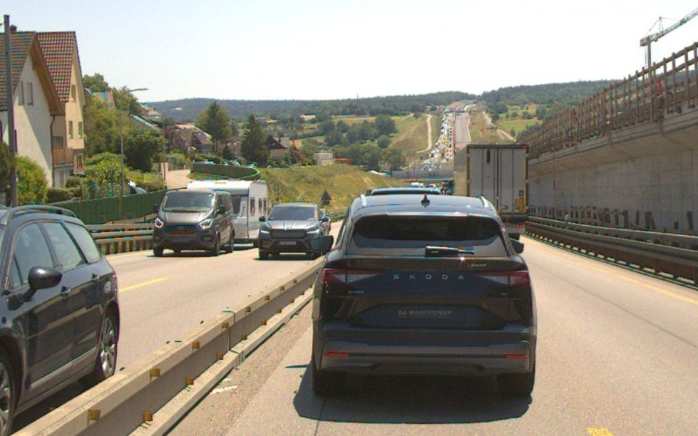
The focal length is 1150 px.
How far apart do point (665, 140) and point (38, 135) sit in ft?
149

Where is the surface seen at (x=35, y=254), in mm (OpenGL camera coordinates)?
(-2563, -284, -9576)

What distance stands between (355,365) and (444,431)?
2.63 ft

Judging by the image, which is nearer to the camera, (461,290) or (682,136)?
(461,290)

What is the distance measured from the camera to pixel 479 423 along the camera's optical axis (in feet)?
27.2

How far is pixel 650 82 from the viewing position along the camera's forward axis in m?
38.6

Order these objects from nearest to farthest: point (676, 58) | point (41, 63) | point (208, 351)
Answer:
1. point (208, 351)
2. point (676, 58)
3. point (41, 63)

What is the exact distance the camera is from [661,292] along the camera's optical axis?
67.3 ft

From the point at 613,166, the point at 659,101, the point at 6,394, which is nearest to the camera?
the point at 6,394

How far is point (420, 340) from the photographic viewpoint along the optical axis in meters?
8.33

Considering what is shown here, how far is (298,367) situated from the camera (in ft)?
36.5

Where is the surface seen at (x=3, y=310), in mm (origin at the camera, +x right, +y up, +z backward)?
(-2235, -573, -7595)

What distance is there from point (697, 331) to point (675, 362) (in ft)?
9.83

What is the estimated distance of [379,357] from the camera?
8361mm

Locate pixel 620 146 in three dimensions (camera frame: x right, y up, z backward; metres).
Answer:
(11.18, 2.82, -46.81)

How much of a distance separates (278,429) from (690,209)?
27300 millimetres

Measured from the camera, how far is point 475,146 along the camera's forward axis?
157 ft

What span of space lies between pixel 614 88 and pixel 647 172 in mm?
3499

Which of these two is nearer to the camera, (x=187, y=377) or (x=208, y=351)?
(x=187, y=377)

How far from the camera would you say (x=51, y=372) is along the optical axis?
27.2 ft

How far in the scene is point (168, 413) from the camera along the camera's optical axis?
26.3 feet

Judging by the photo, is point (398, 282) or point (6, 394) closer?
point (6, 394)

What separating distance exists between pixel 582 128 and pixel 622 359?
148 feet
